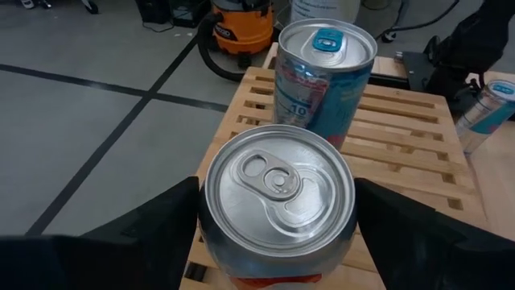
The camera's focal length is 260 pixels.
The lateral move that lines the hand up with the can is 0.3cm left.
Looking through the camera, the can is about 9.3cm away.
